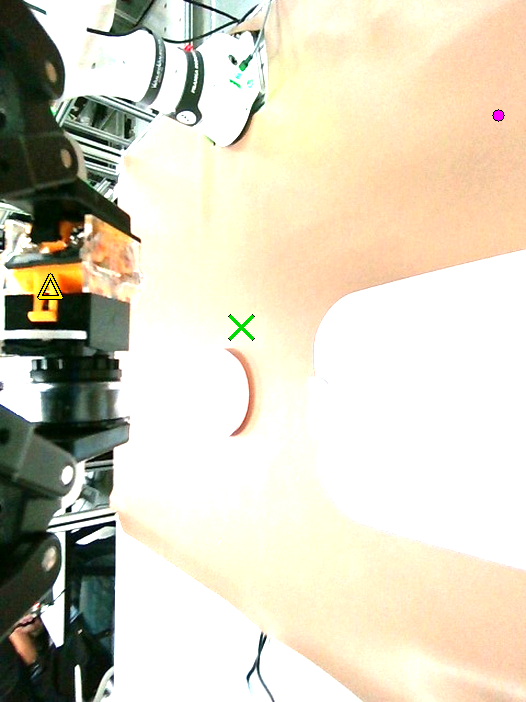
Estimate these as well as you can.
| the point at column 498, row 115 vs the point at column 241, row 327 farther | the point at column 241, row 327 |
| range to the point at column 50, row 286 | 121mm |
